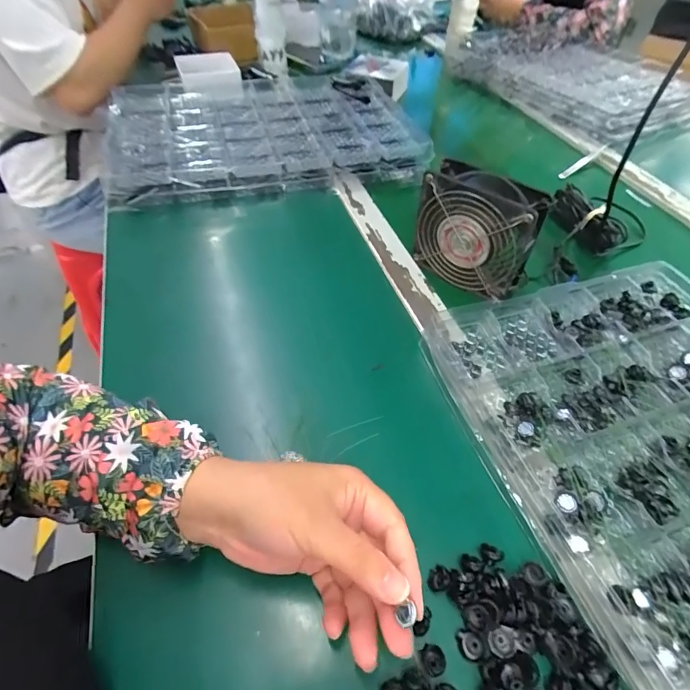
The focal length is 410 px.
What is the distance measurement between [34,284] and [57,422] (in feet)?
5.40

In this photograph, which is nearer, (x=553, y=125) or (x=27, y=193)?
(x=553, y=125)

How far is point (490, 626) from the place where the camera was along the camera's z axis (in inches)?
9.86

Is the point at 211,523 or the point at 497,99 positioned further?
the point at 497,99

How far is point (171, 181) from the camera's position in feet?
1.73

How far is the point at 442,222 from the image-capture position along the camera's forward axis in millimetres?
434

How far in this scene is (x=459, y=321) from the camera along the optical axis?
1.277ft

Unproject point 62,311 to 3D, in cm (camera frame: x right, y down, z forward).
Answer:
(-106.2, -12.6, 153.6)

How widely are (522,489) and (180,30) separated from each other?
4.201 ft

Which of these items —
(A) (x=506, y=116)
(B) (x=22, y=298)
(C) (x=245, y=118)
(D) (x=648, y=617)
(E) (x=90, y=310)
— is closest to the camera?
(D) (x=648, y=617)

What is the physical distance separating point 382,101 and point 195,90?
13.39 inches

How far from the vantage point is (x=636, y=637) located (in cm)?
24.9

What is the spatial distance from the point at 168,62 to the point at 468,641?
3.501 ft

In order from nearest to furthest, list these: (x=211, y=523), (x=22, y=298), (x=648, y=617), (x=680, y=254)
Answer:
(x=211, y=523), (x=648, y=617), (x=680, y=254), (x=22, y=298)

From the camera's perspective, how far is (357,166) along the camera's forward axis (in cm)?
57.5

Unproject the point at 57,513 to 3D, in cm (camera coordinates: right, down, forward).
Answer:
(-18.4, 10.7, 26.1)

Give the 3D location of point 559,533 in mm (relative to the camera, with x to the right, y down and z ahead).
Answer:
(150, 132, 286)

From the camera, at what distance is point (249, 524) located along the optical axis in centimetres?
21.0

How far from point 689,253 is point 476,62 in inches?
26.47

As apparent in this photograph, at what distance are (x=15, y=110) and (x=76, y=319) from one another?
0.95 m

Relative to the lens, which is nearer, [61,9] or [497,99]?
[61,9]

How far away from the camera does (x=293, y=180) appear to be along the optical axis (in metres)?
0.56

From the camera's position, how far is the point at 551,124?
792mm
